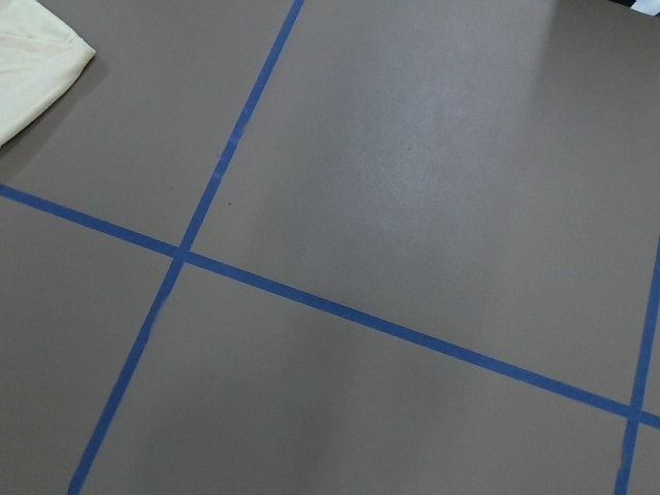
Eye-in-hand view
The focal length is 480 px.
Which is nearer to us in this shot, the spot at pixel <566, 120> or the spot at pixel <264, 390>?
The spot at pixel <264, 390>.
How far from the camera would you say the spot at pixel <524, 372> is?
15.5 inches.
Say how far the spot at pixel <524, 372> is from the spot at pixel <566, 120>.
9.6 inches.
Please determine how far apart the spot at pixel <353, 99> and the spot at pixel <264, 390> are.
10.9 inches.
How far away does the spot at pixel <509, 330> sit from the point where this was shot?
15.9 inches.
